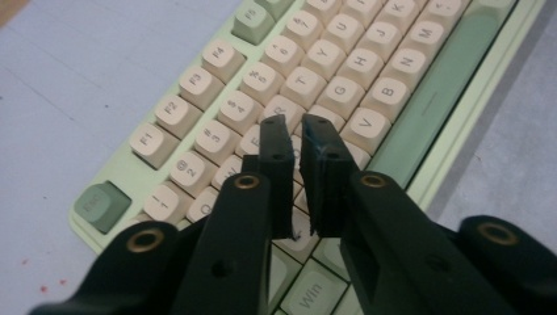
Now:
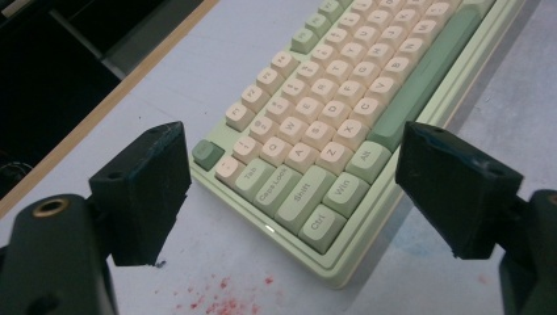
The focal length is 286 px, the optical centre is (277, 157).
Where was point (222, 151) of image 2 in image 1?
[128, 201]
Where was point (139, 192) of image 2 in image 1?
on the gripper
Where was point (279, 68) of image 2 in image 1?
[215, 69]
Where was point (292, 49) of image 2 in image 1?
[235, 32]
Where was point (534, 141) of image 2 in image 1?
[543, 217]
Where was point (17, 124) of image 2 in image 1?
out of view
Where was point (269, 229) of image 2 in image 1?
out of view
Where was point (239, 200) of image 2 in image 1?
hidden
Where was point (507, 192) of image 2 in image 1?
on the gripper
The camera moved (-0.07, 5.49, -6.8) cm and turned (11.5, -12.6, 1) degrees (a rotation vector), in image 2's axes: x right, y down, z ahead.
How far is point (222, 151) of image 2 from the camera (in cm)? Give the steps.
Match in image 1: (128, 201)
Lens distortion: small
Without the rotation = (128, 201) rotated by (-11.5, 12.6, -1) degrees = (197, 258)
Shift in y = 258 - 151 = 107 px
Pixels from centre = 258 - 157 = 101 px
Depth = (focal length * move down - pixels from centre * move ahead) / shift = (286 * 5.49 - 101 * (-6.8)) / 107 = (1570.14 - (-686.8)) / 107 = 2256.94 / 107 = 21.1 cm
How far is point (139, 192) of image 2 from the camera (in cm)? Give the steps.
Match in image 1: it moves with the camera, so can't triangulate
Estimated depth: about 7.3 cm
